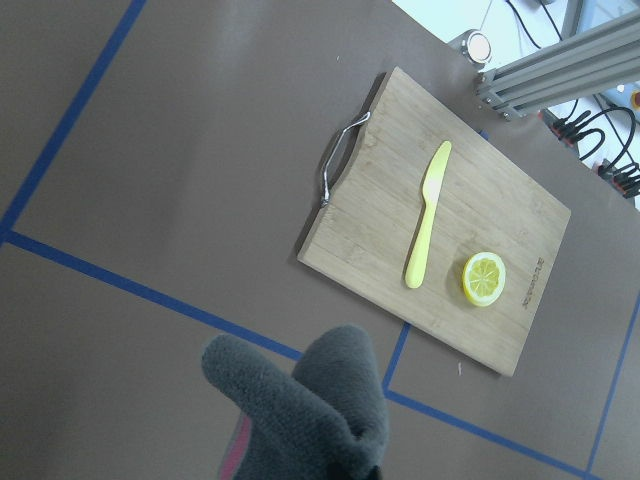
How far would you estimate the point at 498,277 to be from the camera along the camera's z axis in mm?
569

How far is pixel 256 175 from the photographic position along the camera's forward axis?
45.1 centimetres

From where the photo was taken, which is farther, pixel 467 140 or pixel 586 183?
pixel 586 183

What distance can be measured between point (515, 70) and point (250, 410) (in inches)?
19.38

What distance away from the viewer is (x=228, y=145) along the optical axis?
44.0 centimetres

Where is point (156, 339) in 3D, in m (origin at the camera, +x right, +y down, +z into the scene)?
(-0.145, 0.086, 0.411)

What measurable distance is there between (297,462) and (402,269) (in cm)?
39.0

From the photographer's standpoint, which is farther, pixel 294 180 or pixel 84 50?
pixel 294 180

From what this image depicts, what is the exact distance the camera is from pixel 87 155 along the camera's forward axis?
38.7cm

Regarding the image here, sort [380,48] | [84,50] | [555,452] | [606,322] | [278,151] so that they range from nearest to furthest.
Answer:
[84,50] < [278,151] < [380,48] < [555,452] < [606,322]

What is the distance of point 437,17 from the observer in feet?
2.257

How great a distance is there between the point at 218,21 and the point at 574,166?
0.521 meters

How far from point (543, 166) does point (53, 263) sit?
0.594m

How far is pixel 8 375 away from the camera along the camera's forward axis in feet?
1.190

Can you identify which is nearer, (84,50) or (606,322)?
(84,50)

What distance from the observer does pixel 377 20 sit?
0.515 m

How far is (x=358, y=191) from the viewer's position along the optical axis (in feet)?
1.597

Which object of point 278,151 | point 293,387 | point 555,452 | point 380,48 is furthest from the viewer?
point 555,452

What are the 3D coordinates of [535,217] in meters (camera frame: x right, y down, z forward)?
(0.285, -0.034, 0.617)

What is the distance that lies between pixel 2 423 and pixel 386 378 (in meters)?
0.357

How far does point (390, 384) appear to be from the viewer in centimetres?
51.8

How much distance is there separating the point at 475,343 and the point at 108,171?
0.441m

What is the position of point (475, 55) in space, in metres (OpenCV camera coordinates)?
(0.213, -0.258, 0.640)
